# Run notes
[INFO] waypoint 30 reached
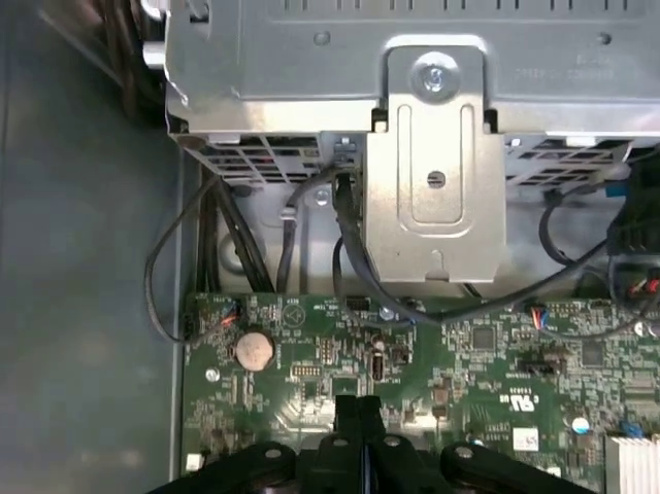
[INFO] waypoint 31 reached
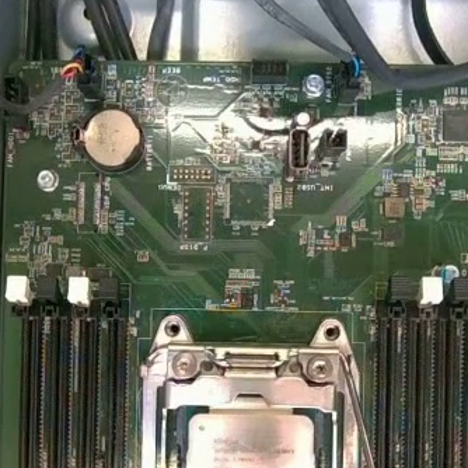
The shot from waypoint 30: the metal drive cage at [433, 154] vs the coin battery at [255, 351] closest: the metal drive cage
